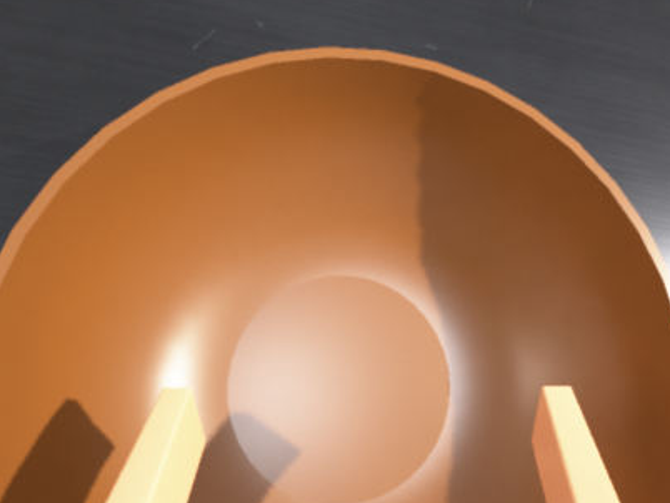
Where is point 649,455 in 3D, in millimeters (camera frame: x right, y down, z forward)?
(86, 56, 158)

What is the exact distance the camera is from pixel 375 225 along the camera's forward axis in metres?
0.20

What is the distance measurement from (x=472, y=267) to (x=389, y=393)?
5.0 cm

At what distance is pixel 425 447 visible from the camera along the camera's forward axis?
191 millimetres

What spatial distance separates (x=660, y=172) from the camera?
0.754 feet

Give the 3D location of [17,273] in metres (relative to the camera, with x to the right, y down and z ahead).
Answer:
(-0.070, 0.005, 0.142)

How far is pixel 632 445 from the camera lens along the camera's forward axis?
16.3 centimetres

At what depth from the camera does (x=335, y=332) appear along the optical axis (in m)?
0.20

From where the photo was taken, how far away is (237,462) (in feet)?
0.60

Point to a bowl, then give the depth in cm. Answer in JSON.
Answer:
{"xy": [327, 355], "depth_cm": 19.4}

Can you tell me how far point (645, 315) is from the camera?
163 mm

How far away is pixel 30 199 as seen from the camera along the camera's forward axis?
0.20 metres
